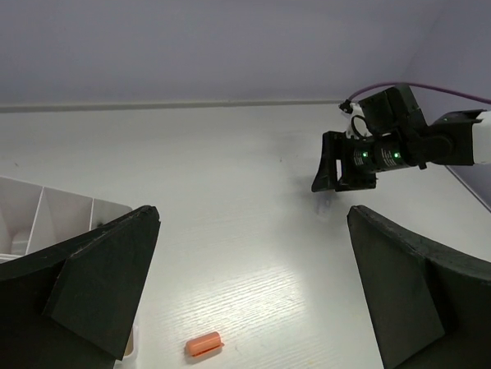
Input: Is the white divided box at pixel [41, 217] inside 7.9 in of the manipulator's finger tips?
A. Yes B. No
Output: B.
